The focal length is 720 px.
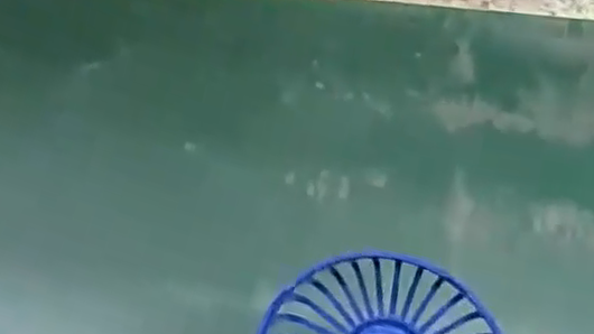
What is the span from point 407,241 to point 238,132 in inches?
4.56

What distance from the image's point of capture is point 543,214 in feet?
1.292

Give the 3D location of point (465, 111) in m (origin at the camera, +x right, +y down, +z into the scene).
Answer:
(0.098, -0.033, 0.425)

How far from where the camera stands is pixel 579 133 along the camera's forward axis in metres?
0.413

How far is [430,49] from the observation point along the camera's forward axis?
0.441 metres

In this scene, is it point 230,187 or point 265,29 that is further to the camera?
point 265,29

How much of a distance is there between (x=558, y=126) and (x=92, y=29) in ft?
0.946

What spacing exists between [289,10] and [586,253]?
0.735 feet

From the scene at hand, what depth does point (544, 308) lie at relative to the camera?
14.74 inches

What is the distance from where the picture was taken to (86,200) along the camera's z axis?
0.400 m

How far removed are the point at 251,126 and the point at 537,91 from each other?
0.168 meters

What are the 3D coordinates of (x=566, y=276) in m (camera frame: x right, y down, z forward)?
(0.136, 0.054, 0.380)

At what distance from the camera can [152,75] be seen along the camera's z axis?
0.437 metres

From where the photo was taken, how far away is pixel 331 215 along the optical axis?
0.401 metres

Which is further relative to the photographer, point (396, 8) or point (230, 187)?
point (396, 8)

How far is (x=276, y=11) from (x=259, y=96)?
2.43 inches

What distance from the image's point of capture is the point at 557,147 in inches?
16.13

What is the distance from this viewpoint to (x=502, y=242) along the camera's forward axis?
0.391m

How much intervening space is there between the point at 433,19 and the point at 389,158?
0.097 m

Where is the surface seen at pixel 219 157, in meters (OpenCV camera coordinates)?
(-0.046, -0.006, 0.419)

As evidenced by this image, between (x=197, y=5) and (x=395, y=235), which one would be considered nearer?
(x=395, y=235)
